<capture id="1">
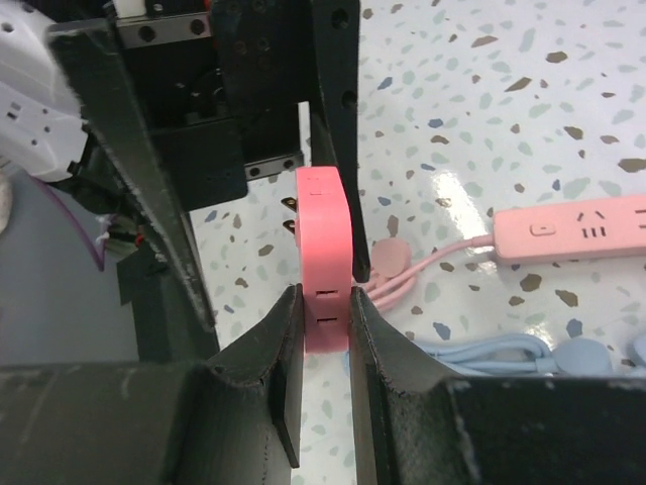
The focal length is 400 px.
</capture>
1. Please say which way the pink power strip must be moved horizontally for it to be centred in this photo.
left
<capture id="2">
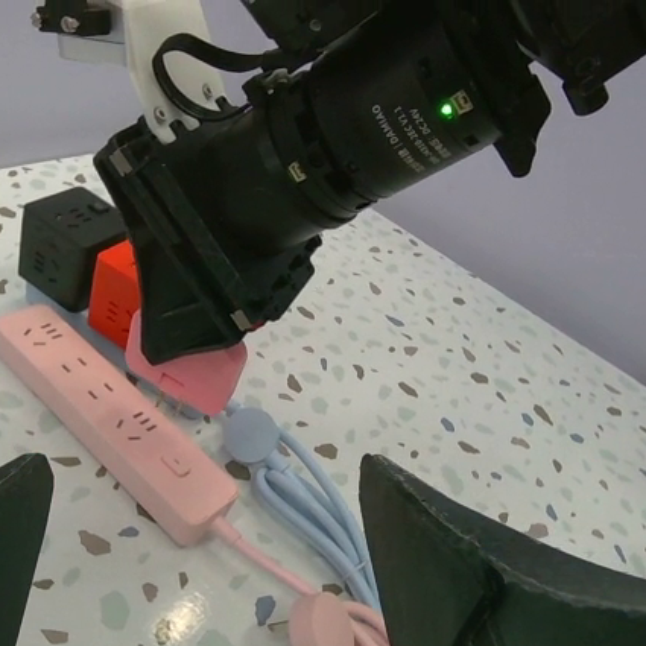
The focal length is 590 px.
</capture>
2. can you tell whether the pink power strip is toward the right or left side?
left
